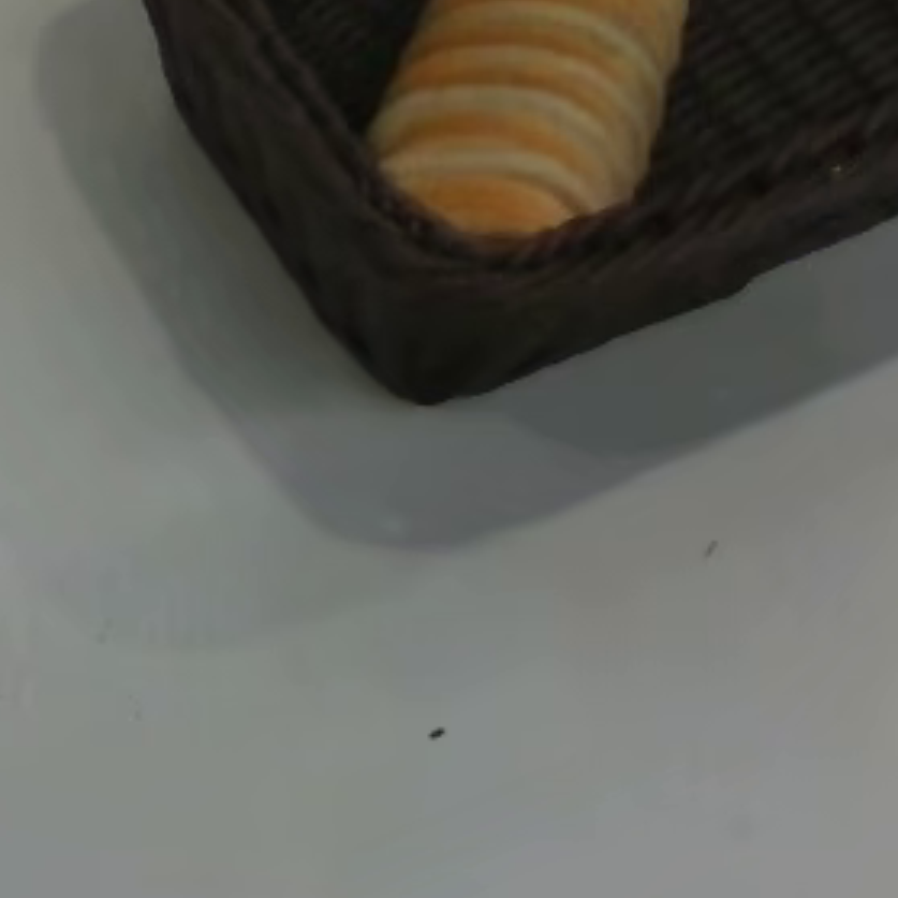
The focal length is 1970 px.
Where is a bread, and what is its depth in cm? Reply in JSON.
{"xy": [523, 101], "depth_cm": 45.8}
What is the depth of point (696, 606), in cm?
48.5
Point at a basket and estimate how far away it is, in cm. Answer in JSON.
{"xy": [873, 65], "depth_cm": 54.7}
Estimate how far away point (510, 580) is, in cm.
48.7
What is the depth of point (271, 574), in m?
0.487
